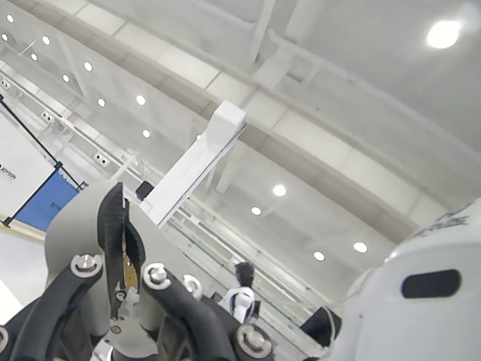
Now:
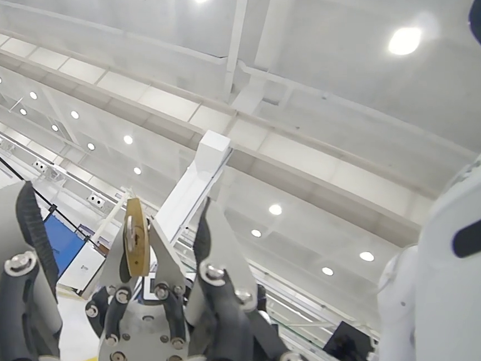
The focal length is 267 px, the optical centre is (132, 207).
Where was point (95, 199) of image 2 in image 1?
[101, 159]
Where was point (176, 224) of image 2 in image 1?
[178, 194]
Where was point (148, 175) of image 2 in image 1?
[156, 139]
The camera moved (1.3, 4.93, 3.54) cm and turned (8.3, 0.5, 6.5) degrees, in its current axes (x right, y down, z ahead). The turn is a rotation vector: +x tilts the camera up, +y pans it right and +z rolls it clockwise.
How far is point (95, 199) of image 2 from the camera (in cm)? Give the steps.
Same point in image 1: (101, 159)
Lens distortion: small
With the camera's turn undone = (101, 159) rotated by (-8.3, -0.5, -6.5) degrees = (96, 202)
Disparity in y = 202 - 199 = 3 px, too small to triangulate
Depth by eye ≈ 741.7 cm
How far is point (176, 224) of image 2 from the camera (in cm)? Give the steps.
Same point in image 1: (178, 194)
Lens distortion: small
With the camera's turn undone = (178, 194) rotated by (-8.3, -0.5, -6.5) degrees = (176, 228)
Disparity in y = 228 - 224 = 4 px, too small to triangulate
Depth by eye ≈ 479.8 cm
